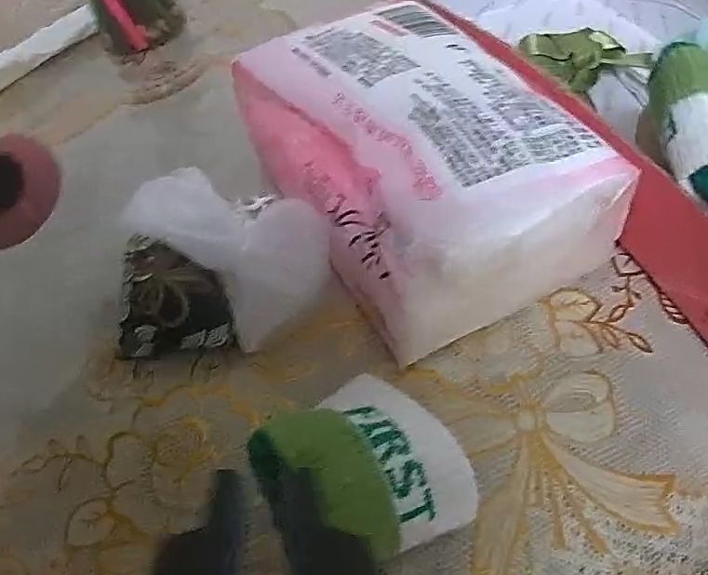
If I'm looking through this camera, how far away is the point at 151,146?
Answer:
Roughly 0.282 metres.
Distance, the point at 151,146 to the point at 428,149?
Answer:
Roughly 0.166 metres.
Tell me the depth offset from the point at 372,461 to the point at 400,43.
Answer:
Roughly 0.059 metres.
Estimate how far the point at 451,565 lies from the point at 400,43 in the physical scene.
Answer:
Roughly 0.184 metres.
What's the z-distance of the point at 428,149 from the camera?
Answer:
Roughly 0.182 metres.
